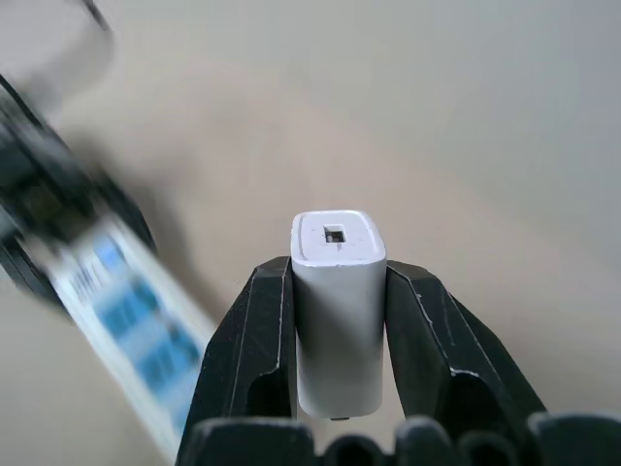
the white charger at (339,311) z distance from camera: 0.087 m
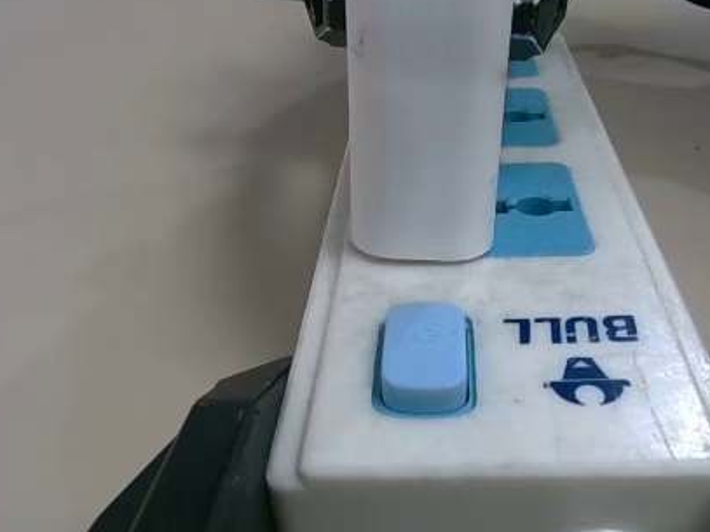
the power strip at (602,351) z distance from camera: 0.088 m
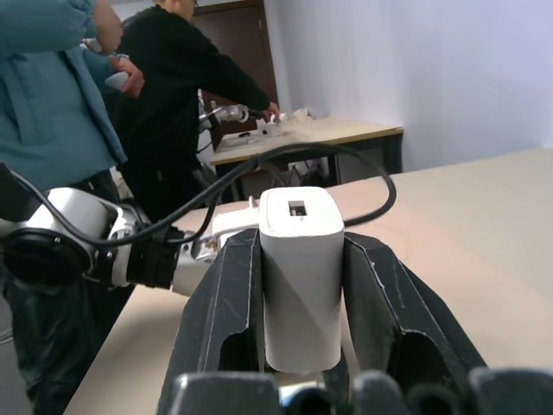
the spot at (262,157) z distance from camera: 0.262 m
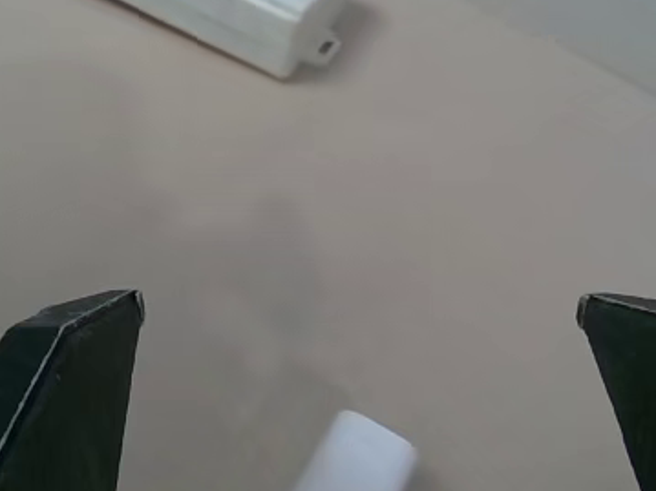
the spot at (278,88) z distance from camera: 0.304 m
